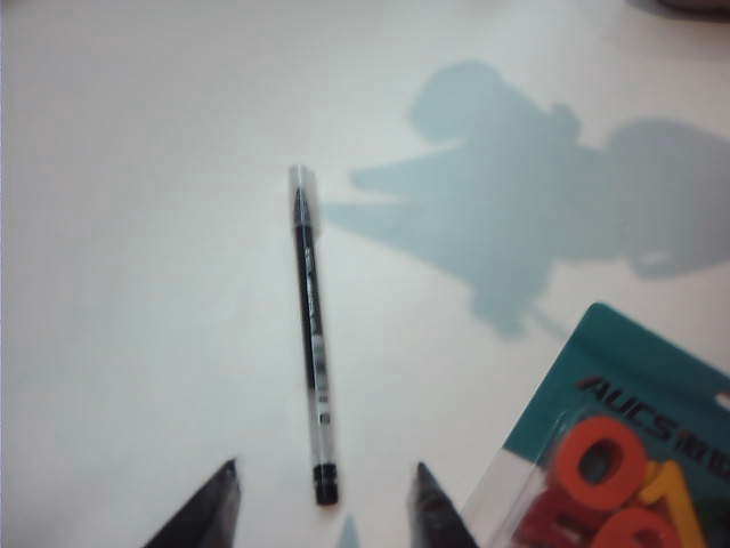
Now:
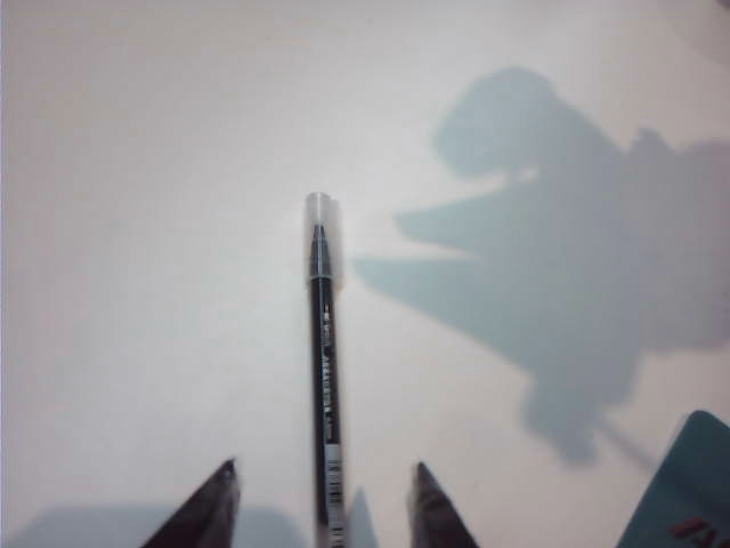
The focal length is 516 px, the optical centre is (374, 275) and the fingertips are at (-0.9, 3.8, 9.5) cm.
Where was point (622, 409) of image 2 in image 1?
[543, 299]
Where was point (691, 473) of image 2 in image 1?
[593, 343]
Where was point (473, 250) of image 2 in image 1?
[422, 196]
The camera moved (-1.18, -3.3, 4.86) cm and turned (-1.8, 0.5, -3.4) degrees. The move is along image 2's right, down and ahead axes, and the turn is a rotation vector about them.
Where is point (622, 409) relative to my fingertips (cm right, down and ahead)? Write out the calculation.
Same point in image 1: (543, 299)
Lens distortion: small
With the camera's turn undone = (543, 299) rotated by (1.8, -0.5, 3.4) degrees = (537, 293)
Parallax in y = 293 - 409 = -116 px
Pixels from centre = 293 - 275 = 18 px
Depth = (focal length * move down - pixels from centre * move ahead) / parallax = (516 * (-3.3) - 18 * 4.86) / (-116) = (-1702.8 - 87.48) / (-116) = -1790.28 / (-116) = 15.4 cm
Right of the camera = (x - centre x) * depth / focal length = (622 - 374) * 15.4 / 516 = 7.4 cm
Down from the camera = (y - centre y) * depth / focal length = (409 - 275) * 15.4 / 516 = 4.0 cm
From the fingertips = (right, down, depth) - fingertips = (7.4, 4.0, 15.4) - (-0.9, 3.8, 9.5) = (8.3, 0.2, 5.9) cm
Between the fingers? no
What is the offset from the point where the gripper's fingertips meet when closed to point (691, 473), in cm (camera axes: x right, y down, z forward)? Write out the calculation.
Same point in image 1: (593, 343)
Lens distortion: small
With the camera's turn undone = (593, 343) rotated by (1.8, -0.5, 3.4) degrees = (583, 339)
Parallax in y = 339 - 473 = -134 px
Pixels from centre = 339 - 275 = 64 px
Depth = (focal length * move down - pixels from centre * move ahead) / parallax = (516 * (-3.3) - 64 * 4.86) / (-134) = (-1702.8 - 311.04) / (-134) = -2013.84 / (-134) = 15.0 cm
Right of the camera = (x - centre x) * depth / focal length = (691 - 374) * 15.0 / 516 = 9.2 cm
Down from the camera = (y - centre y) * depth / focal length = (473 - 275) * 15.0 / 516 = 5.8 cm
From the fingertips = (right, down, depth) - fingertips = (9.2, 5.8, 15.0) - (-0.9, 3.8, 9.5) = (10.1, 2.0, 5.5) cm
Between the fingers? no
